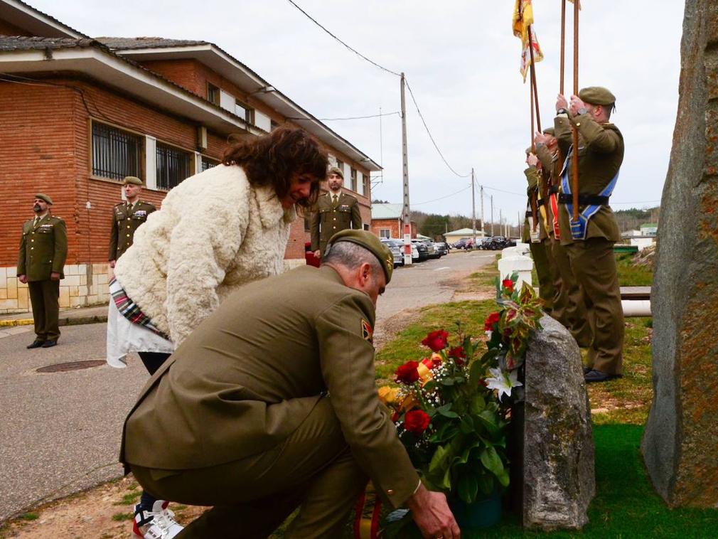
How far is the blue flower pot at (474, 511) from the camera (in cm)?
255.9
